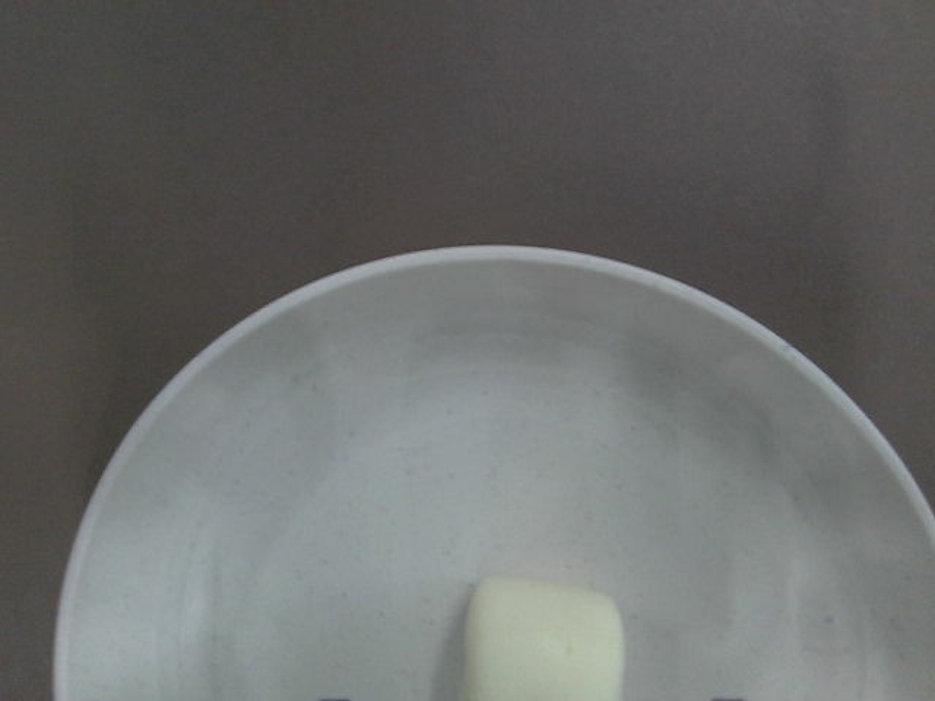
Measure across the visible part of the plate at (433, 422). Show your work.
Actual size ~ 17.0 cm
Opposite edges: (105, 473), (907, 473)
Size in the image = 907 - 105 = 802 px
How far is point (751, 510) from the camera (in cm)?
15.9
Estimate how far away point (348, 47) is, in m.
0.170
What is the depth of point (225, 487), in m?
0.164
